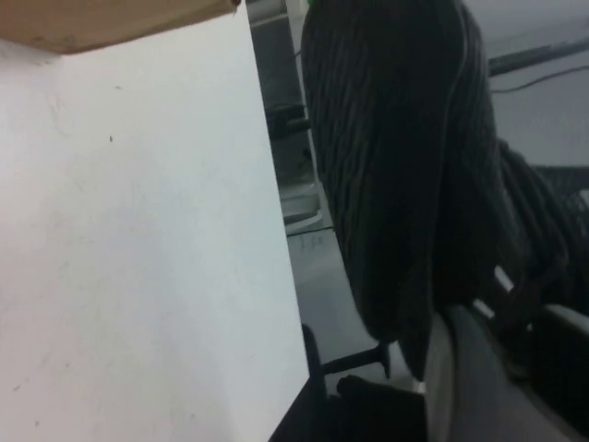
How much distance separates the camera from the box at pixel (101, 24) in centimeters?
Roughly 32.0 centimeters.
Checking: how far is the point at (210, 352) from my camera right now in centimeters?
Roughly 51.6 centimeters.
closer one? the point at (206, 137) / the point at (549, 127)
The point at (206, 137).
